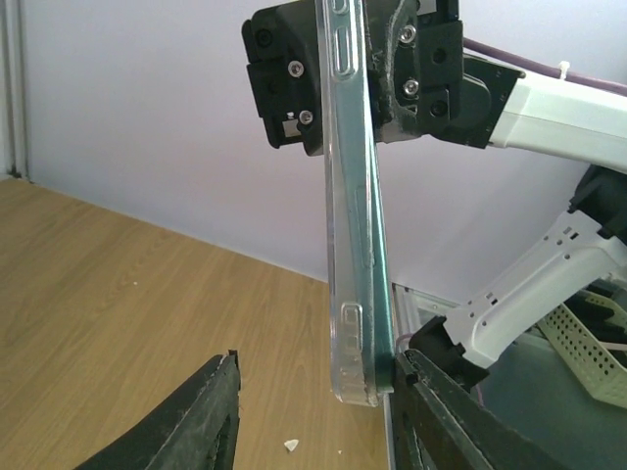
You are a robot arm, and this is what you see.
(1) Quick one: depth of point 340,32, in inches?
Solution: Approximately 3.4 in.
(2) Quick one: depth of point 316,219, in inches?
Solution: Approximately 29.1 in.
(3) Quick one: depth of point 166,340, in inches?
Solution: Approximately 19.8 in.
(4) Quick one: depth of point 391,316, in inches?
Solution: Approximately 3.6 in.
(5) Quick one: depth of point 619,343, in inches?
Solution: Approximately 30.9 in.
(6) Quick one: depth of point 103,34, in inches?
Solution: Approximately 24.0 in.
